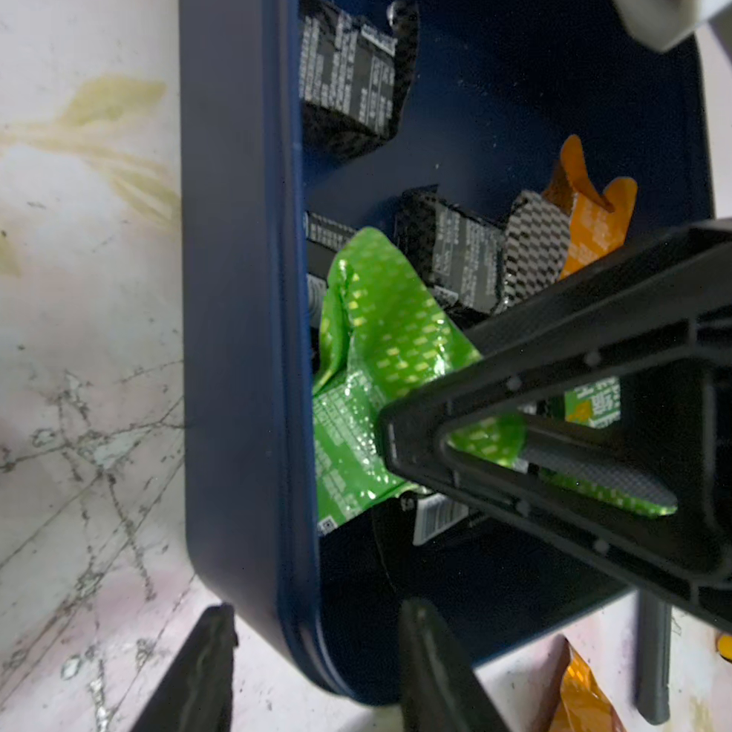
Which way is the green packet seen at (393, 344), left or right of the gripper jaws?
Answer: right
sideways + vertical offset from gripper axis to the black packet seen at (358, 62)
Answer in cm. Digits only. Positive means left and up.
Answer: [-1.3, 9.2]
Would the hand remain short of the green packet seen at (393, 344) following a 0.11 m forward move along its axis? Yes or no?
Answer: no
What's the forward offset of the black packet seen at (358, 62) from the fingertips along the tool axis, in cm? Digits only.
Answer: 10.6
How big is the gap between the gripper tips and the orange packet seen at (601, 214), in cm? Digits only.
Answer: 19.2
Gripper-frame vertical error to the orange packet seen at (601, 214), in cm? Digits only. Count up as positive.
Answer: 4.1
